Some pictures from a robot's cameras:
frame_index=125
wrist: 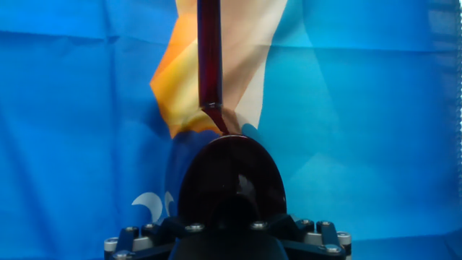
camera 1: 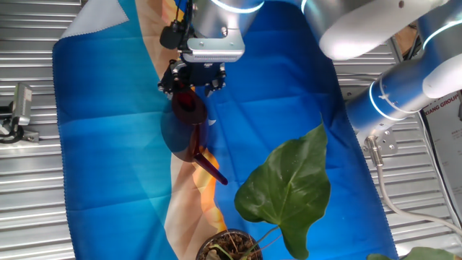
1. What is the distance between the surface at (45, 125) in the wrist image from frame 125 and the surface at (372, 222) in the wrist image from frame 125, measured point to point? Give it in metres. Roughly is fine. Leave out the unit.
0.37
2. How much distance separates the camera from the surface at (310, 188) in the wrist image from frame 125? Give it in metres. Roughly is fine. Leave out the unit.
0.36
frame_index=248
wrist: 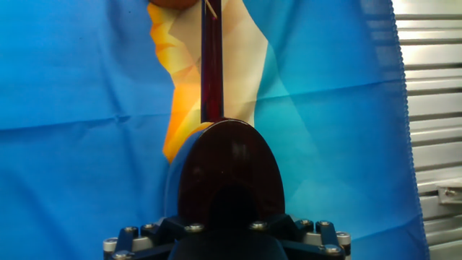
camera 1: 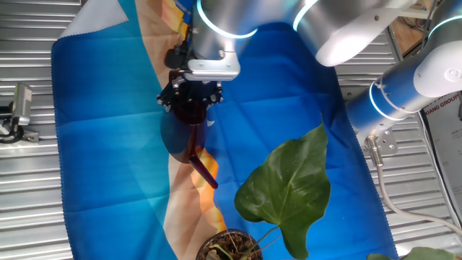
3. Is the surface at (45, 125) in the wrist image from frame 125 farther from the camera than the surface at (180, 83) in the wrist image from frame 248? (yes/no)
no
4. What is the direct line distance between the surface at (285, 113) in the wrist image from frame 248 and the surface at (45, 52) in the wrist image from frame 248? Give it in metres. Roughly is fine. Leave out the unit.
0.31
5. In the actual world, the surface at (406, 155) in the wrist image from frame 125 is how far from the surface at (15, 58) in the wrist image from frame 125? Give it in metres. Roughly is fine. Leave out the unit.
0.44
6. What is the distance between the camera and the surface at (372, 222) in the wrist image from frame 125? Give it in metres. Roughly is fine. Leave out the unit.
0.37
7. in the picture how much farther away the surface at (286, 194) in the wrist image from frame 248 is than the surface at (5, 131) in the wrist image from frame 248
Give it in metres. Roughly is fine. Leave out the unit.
0.07
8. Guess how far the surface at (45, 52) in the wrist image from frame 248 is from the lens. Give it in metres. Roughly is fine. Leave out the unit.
0.39
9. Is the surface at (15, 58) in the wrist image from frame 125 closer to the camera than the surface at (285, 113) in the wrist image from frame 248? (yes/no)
yes
